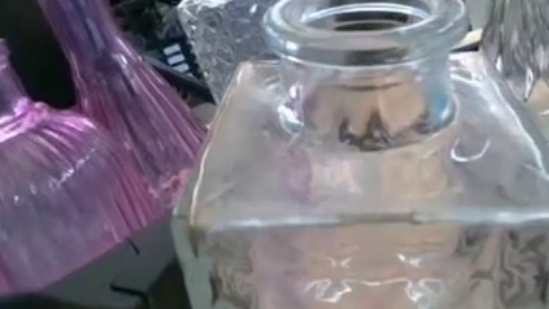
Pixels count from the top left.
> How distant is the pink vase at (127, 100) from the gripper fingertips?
126 millimeters.
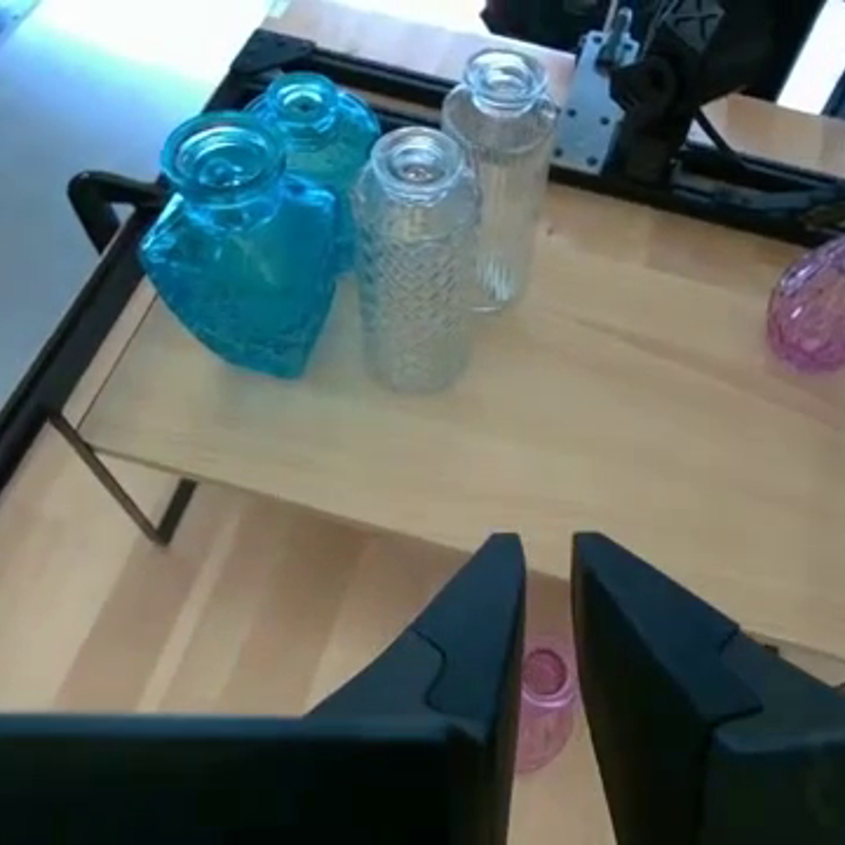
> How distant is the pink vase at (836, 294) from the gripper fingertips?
334 millimeters.
